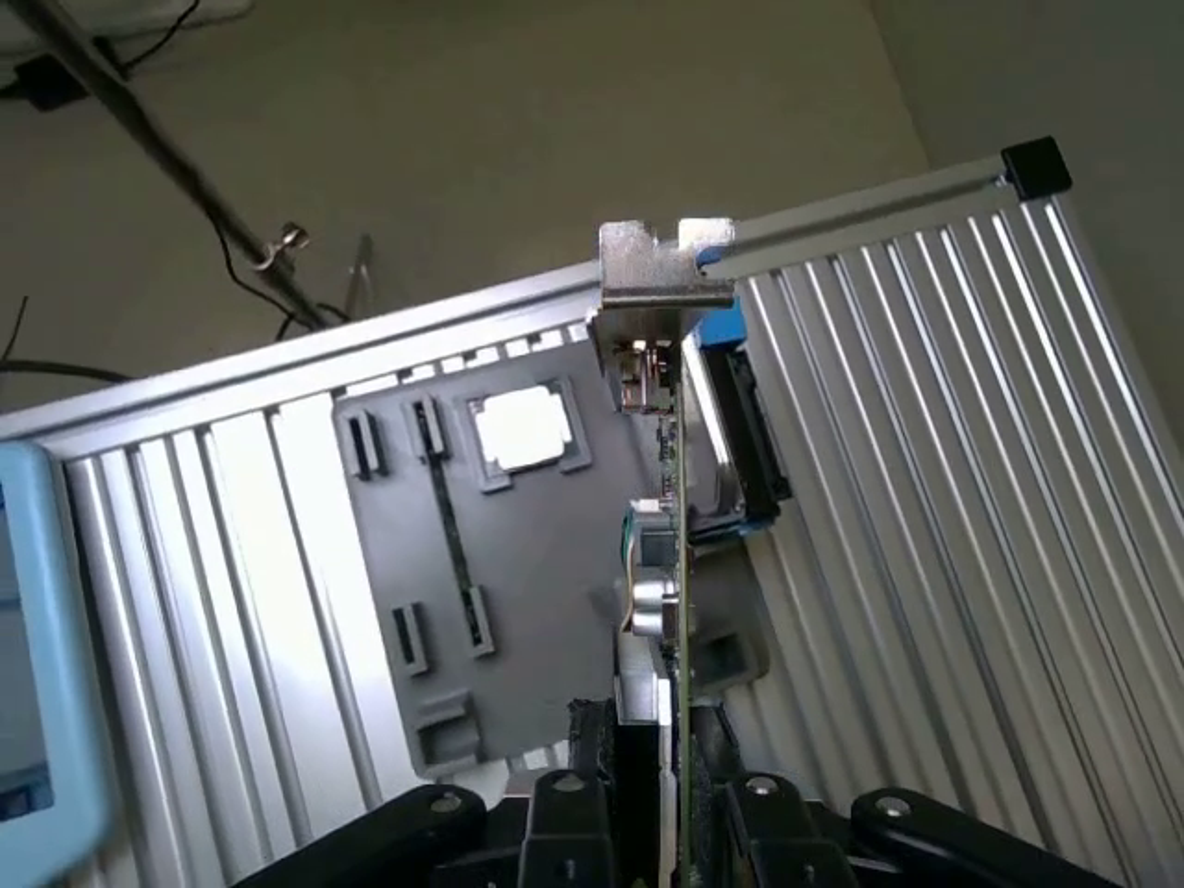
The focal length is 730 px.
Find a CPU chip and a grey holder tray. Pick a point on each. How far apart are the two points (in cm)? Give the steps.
CPU chip: at (524, 428), depth ≈ 41.3 cm
Grey holder tray: at (539, 609), depth ≈ 41.2 cm
Difference in the image plane ≈ 10.3 cm
Depth difference = 41.3 - 41.2 = 0.1 cm
Total distance = sqrt(difference in the image plane^2 + depth difference^2) = sqrt(10.3^2 + 0.1^2) = 10.3 cm
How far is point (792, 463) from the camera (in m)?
0.45
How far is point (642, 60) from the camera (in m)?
1.49
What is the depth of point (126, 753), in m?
0.39
